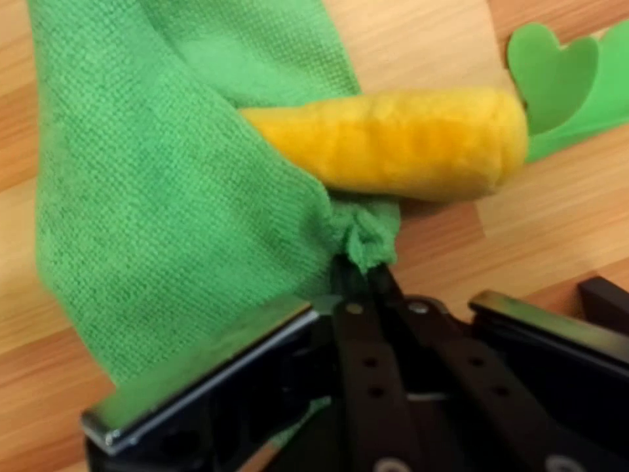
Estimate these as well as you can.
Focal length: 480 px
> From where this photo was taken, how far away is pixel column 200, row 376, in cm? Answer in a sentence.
It's roughly 9.8cm from the lens.
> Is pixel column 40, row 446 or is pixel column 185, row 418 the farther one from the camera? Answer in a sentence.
The more distant is pixel column 40, row 446.
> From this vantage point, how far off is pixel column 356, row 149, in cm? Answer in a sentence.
The camera is 15.4cm from pixel column 356, row 149.
